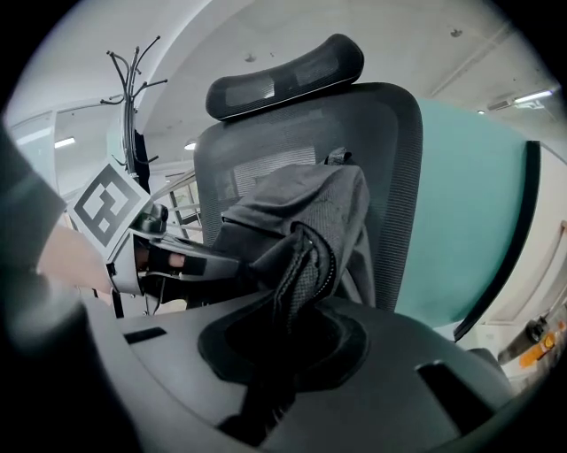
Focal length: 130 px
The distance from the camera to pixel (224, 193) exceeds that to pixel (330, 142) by 0.09m.
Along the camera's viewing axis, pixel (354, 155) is 0.19m out.
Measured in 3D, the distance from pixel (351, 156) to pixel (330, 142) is 0.04m.
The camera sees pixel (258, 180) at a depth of 0.26m.
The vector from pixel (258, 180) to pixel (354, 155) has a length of 0.18m.
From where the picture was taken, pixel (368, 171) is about 0.19m away.
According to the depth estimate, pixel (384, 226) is 0.19m from the camera.
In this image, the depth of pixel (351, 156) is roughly 0.19m.
